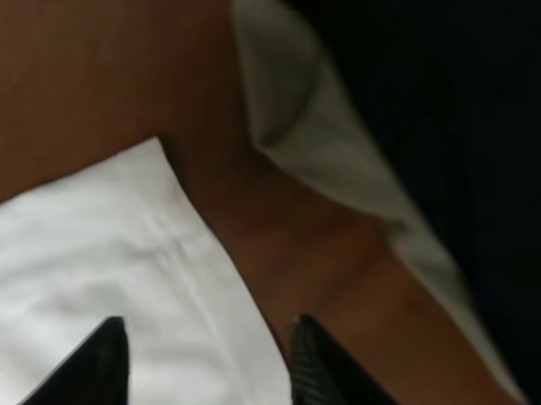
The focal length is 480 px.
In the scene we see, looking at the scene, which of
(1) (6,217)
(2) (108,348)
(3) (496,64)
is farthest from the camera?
(1) (6,217)

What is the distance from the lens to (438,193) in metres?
0.179

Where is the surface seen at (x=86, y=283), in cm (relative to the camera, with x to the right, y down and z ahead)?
(-7.6, 3.4, 19.2)

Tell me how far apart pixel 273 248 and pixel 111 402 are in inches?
4.83

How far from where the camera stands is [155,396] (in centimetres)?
18.8

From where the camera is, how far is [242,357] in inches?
7.53

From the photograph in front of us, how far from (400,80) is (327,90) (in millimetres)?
27

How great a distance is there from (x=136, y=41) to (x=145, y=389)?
0.484 ft

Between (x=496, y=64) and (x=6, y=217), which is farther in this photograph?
(x=6, y=217)

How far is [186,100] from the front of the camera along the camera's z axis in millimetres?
203

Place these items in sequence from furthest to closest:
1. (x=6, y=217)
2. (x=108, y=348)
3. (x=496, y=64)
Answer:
(x=6, y=217) > (x=496, y=64) > (x=108, y=348)

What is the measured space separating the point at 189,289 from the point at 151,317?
0.019 metres

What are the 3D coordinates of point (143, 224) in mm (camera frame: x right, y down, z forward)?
(-53, 9, 196)

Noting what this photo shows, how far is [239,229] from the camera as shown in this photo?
7.77 inches

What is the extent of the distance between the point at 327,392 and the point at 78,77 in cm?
18.2

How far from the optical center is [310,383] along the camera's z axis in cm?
8.0

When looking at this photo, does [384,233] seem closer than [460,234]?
No

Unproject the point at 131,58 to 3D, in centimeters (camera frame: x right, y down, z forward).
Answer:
(-6.2, -6.4, 20.4)

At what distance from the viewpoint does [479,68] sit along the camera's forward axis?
17.5 cm

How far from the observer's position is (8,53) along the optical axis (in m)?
0.202

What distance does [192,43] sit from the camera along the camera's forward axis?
0.677 feet

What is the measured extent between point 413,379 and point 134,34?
0.183m

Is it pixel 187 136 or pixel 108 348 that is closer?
pixel 108 348
